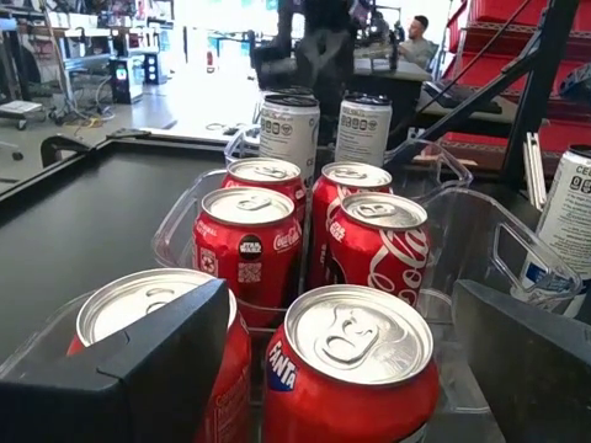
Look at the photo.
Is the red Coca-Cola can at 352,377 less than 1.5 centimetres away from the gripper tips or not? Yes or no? no
